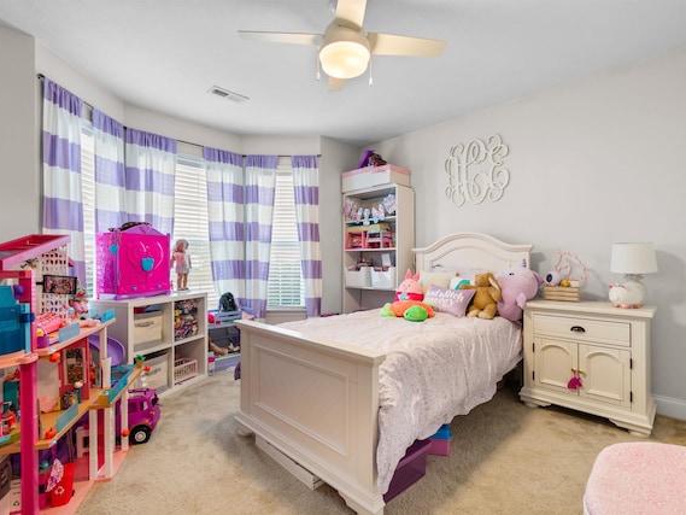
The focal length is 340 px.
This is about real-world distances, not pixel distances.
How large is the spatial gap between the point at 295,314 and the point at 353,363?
2.68 meters

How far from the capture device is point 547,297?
9.02 feet

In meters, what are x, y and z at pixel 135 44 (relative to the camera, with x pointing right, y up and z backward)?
(-1.38, 1.42, -2.23)

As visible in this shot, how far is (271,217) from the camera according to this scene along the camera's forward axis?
4009mm

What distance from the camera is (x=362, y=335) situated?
83.5 inches

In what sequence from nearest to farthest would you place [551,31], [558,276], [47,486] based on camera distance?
[47,486] < [551,31] < [558,276]

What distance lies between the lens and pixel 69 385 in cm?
168

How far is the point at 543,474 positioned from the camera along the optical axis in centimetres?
177

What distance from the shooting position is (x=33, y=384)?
129 centimetres

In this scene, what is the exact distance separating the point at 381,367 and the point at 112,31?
8.48 ft

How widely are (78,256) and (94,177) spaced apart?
708mm

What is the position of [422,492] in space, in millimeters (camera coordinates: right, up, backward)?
(383, -1134, -1633)

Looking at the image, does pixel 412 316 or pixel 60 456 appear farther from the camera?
pixel 412 316

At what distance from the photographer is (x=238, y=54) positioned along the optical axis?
2.37 meters

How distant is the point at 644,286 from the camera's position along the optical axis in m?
2.41

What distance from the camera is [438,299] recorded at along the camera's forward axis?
280 centimetres

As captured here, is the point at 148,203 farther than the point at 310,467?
Yes

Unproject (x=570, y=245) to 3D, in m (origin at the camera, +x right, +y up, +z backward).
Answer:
(1.91, 0.10, -2.86)

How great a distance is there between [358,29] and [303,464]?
2213mm

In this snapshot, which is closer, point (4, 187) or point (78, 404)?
point (78, 404)

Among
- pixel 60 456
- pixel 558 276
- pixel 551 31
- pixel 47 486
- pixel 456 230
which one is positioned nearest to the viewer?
pixel 47 486

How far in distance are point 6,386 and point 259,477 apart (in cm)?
120

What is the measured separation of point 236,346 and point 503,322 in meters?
2.71
